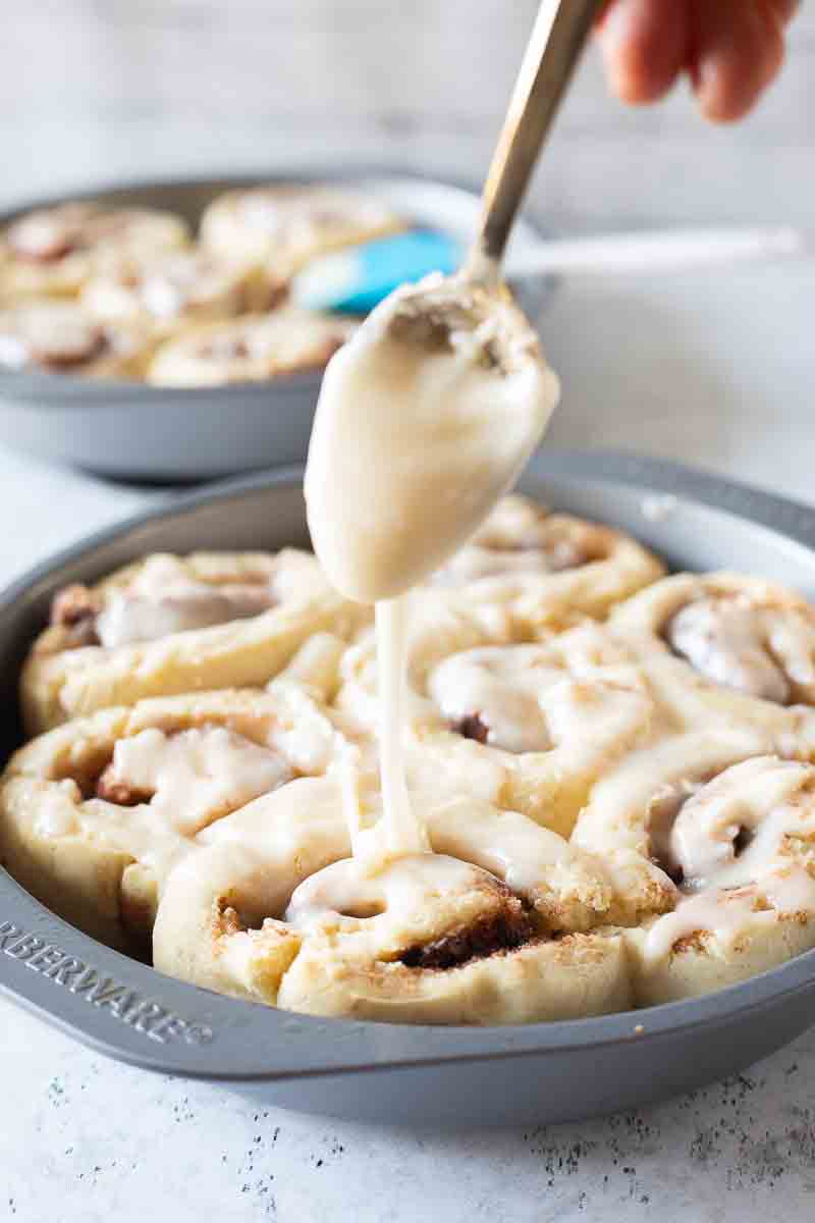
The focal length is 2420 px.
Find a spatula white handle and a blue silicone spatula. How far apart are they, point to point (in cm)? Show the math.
Spatula white handle: pixel (654, 252), depth: about 82.9 cm
Blue silicone spatula: pixel (556, 257), depth: about 83.3 cm
Difference in the image plane: about 3.3 cm
Depth difference = 83.3 - 82.9 = 0.4 cm
Distance = sqrt(difference in the image plane^2 + depth difference^2) = sqrt(3.3^2 + 0.4^2) = 3.3 cm
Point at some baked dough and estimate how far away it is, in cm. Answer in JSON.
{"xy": [395, 917], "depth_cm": 53.0}
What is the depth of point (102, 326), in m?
0.846
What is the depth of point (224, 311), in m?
0.867
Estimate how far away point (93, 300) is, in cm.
87.6
